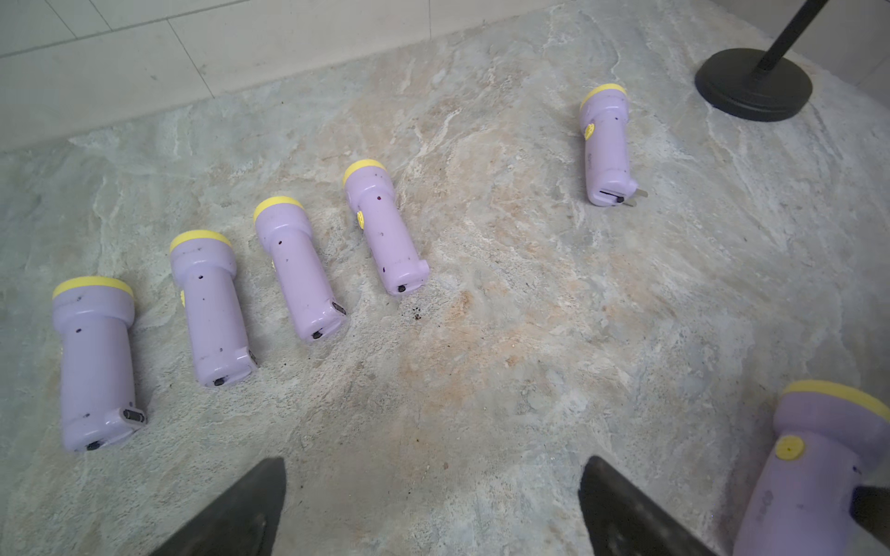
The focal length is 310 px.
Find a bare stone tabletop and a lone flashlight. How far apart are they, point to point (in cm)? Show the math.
Bare stone tabletop: pixel (481, 361), depth ≈ 24.2 cm
Lone flashlight: pixel (606, 145), depth ≈ 29.4 cm
Difference across the image ≈ 22.0 cm
Depth difference = 29.4 - 24.2 = 5.2 cm
Total distance = sqrt(difference across the image^2 + depth difference^2) = sqrt(22.0^2 + 5.2^2) = 22.6 cm
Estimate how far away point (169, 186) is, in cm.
34.0
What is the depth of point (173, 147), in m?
0.37
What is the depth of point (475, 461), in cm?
21.2
